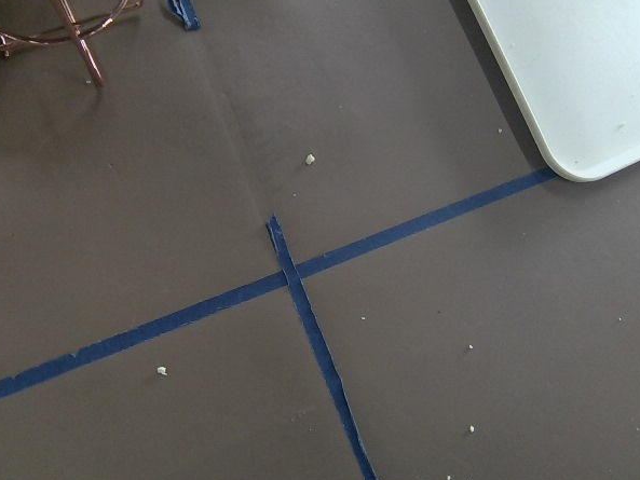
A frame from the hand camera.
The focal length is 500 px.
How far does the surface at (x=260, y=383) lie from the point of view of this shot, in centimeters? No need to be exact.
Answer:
~31 cm
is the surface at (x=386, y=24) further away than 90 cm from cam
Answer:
nope
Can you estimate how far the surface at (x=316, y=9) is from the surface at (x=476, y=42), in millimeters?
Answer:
~124 mm
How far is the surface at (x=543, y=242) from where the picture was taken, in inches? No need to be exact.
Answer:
~14 in
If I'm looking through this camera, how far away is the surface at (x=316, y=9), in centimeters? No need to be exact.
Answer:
~36 cm
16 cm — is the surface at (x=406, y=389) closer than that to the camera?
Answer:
nope
